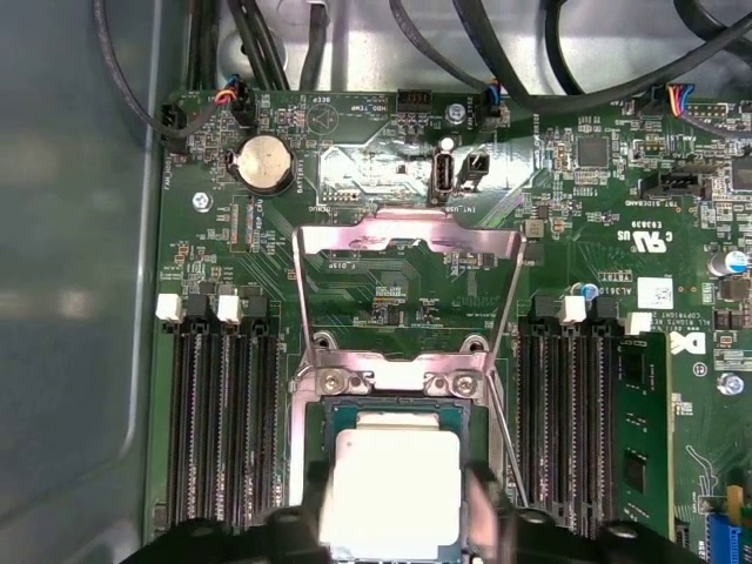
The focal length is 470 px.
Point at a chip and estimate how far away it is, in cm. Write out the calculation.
Location: (591, 147)
Endpoints: (577, 152), (608, 152)
Span in the image = 608 - 577 = 31 px
Real span ≈ 1.1 cm
Distance from the camera = focal length * real span / span in the image = 470 * 1.1 / 31 = 16.7 cm
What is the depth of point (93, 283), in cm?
14.0
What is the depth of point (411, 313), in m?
0.17
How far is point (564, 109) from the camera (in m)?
0.17
